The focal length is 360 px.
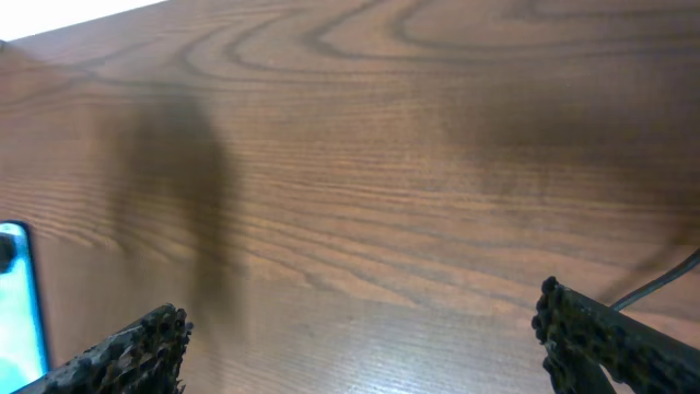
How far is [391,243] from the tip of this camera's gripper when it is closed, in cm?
19.4

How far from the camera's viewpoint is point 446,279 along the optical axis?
0.860 ft

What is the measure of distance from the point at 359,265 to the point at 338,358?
0.075 metres

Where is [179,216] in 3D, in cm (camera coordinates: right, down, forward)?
(-18.2, 2.3, 38.6)

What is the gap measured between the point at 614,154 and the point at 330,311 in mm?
236

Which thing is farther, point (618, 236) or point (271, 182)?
point (271, 182)

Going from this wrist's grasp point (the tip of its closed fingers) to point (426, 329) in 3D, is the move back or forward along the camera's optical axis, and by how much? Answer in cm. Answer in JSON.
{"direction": "forward", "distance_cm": 16.5}

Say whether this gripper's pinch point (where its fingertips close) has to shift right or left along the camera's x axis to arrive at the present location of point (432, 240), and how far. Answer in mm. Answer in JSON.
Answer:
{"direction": "right", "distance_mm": 66}

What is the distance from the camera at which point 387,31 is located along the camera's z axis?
335 mm

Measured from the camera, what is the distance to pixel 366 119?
0.321 m

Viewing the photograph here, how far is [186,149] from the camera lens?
0.407 m

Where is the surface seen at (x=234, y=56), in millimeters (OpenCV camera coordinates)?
(-130, -162, 411)

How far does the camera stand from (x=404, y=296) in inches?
10.68

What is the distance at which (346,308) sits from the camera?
11.32 inches

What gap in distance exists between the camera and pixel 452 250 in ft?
0.870

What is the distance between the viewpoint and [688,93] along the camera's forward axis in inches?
9.05

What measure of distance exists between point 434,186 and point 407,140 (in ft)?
0.155

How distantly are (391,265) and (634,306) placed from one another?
0.157 meters

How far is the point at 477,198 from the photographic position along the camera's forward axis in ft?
0.876

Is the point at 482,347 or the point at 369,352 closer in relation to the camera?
the point at 482,347

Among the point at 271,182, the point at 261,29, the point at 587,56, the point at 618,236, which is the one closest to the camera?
the point at 618,236

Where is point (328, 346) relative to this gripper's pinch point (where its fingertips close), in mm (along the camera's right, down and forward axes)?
(-14, 87, 191)

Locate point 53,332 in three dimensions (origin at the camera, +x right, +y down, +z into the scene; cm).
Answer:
(-35.5, 16.6, 42.5)

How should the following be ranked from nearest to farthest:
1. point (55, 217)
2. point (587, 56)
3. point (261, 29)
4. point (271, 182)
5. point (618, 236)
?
point (618, 236) < point (587, 56) < point (271, 182) < point (261, 29) < point (55, 217)

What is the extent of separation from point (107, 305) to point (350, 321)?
0.980 ft

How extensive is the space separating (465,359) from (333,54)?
0.963 ft

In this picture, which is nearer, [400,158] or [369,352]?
[369,352]
